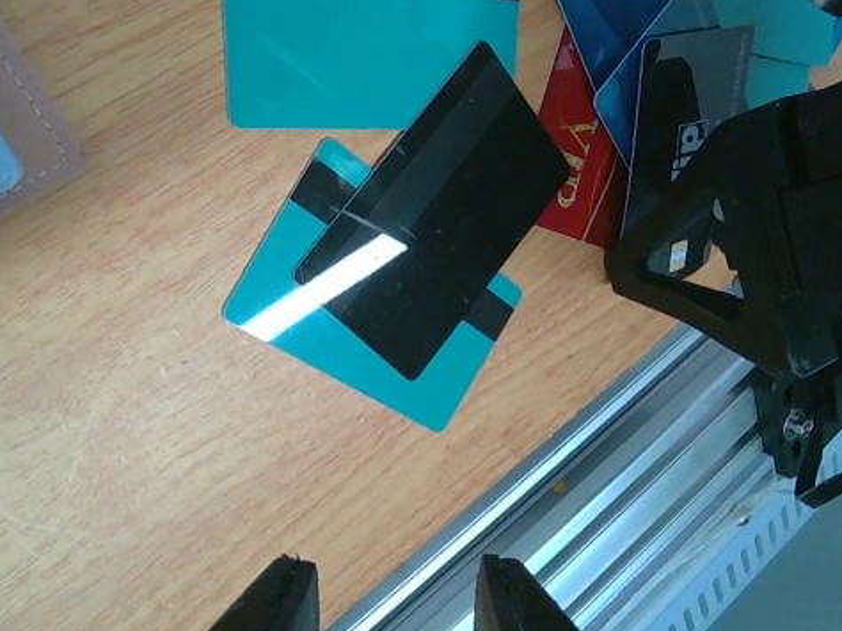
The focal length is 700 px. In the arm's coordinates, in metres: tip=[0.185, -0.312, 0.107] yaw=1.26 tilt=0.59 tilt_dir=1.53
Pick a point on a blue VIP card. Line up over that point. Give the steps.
Blue VIP card: at (349, 20)
Going straight down, the gripper lands at: (187, 382)
Gap right in the image ≈ 0.046 m
Gap up in the image ≈ 0.087 m
Image right, in the arm's axes = (cos(yaw), sin(yaw)) = (cos(1.26), sin(1.26)) = (0.306, 0.952)
Image up, in the arm's axes = (-sin(yaw), cos(yaw)) = (-0.952, 0.306)
Move = gap right × image right + gap up × image up = 0.046 × (0.306, 0.952) + 0.087 × (-0.952, 0.306) = (-0.069, 0.070) m
Target = tip + move = (0.185, -0.312) + (-0.069, 0.070) = (0.116, -0.242) m
Distance to move = √((-0.069)² + 0.070²) = 0.098 m
Lined up before moving (within 0.02 m)? 0.098 ≥ 0.02, so no
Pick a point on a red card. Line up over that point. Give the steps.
Red card: at (585, 212)
Going straight down, the gripper lands at: (187, 382)
Gap right in the image ≈ 0.132 m
Gap up in the image ≈ 0.036 m
Image right, in the arm's axes = (cos(yaw), sin(yaw)) = (cos(1.26), sin(1.26)) = (0.306, 0.952)
Image up, in the arm's axes = (-sin(yaw), cos(yaw)) = (-0.952, 0.306)
Move = gap right × image right + gap up × image up = 0.132 × (0.306, 0.952) + 0.036 × (-0.952, 0.306) = (0.006, 0.137) m
Target = tip + move = (0.185, -0.312) + (0.006, 0.137) = (0.191, -0.175) m
Distance to move = √(0.006² + 0.137²) = 0.137 m
Lined up before moving (within 0.02 m)? 0.137 ≥ 0.02, so no
